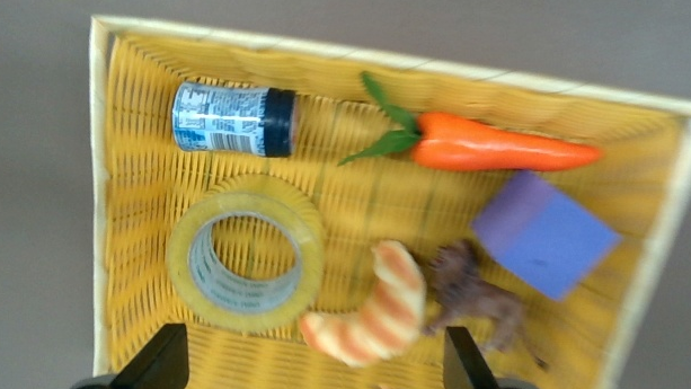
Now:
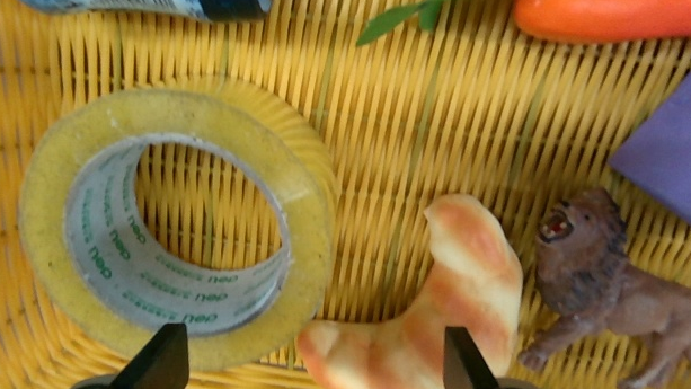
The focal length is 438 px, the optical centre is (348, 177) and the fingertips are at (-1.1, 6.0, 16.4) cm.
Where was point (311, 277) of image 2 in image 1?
[312, 283]
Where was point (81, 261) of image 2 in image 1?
[193, 272]
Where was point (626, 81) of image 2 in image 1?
[480, 184]
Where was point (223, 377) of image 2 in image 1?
[254, 345]
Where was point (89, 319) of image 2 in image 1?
[194, 303]
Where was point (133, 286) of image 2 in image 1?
[214, 287]
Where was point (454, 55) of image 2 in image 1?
[389, 169]
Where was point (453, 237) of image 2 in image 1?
[387, 264]
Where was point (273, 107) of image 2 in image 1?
[291, 192]
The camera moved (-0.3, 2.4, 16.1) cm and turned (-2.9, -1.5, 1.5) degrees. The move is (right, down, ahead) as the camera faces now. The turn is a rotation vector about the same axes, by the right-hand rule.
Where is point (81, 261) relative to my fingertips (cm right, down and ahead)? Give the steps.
Same point in image 1: (193, 272)
Lens distortion: small
Corrected for the turn = (193, 272) rotated by (2.9, 1.5, -1.5) degrees = (209, 252)
Disparity in x = 209 - 81 = 128 px
Pixels from centre = 209 - 348 = -139 px
Depth = (focal length · move right - pixels from centre · move ahead) / disparity = (438 · (-0.3) - (-139) · 16.1) / 128 = (-131.4 - (-2237.9)) / 128 = 2106.5 / 128 = 16.5 cm
Right of the camera = (x - centre x) · depth / focal length = (81 - 348) · 16.5 / 438 = -10.1 cm
Down from the camera = (y - centre y) · depth / focal length = (261 - 177) · 16.5 / 438 = 3.2 cm
From the fingertips = (right, down, depth) - fingertips = (-10.1, 3.2, 16.5) - (-1.1, 6.0, 16.4) = (-9.0, -2.8, 0.1) cm
Would closing now pinch that exact spot? no
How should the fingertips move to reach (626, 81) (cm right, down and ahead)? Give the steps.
Same point in image 1: (480, 184)
Lens distortion: small
Corrected for the turn = (480, 184) rotated by (2.9, 1.5, -1.5) degrees = (493, 158)
Disparity in x = 493 - 626 = -133 px
Pixels from centre = 493 - 348 = 145 px
Depth = (focal length · move right - pixels from centre · move ahead) / disparity = (438 · (-0.3) - 145 · 16.1) / (-133) = (-131.4 - 2334.5) / (-133) = -2465.9 / (-133) = 18.5 cm
Right of the camera ≈ 11.9 cm
Down from the camera ≈ -4.1 cm
From the fingertips = (right, down, depth) - fingertips = (11.9, -4.1, 18.5) - (-1.1, 6.0, 16.4) = (13.0, -10.1, 2.1) cm
Would closing now pinch that exact spot? no
